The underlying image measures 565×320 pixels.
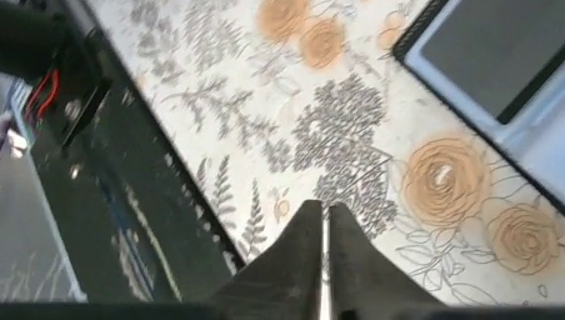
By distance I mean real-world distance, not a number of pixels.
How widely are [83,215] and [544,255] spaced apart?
325 mm

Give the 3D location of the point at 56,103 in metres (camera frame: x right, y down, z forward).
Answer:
(-0.187, -0.048, 0.464)

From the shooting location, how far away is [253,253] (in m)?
0.296

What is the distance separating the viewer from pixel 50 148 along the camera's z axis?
464 mm

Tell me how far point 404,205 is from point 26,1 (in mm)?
471

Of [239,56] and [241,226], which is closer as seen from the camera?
[241,226]

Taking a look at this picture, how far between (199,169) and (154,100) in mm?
77

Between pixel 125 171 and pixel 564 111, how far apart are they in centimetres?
29.3

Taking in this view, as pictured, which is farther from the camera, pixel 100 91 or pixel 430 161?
pixel 100 91

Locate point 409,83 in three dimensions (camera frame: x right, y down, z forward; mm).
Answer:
(60, -36, 249)

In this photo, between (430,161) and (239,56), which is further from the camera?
(239,56)

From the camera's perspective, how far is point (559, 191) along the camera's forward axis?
0.620ft

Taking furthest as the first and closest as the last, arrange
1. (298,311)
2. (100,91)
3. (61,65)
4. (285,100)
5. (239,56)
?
(61,65), (100,91), (239,56), (285,100), (298,311)

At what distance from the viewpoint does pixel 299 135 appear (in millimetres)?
289

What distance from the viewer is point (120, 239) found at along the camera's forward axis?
0.373 m

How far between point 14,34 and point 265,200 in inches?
10.95

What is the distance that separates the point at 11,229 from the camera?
0.489m

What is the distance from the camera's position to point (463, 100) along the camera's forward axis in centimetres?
22.2

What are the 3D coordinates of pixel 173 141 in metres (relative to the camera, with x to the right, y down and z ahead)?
(-0.071, -0.012, 0.365)

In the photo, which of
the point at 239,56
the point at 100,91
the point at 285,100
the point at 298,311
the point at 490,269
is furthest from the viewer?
the point at 100,91

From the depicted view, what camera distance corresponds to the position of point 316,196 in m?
0.274

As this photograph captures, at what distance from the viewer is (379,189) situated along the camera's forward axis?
25.0cm

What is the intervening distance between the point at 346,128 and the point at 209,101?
4.34 inches
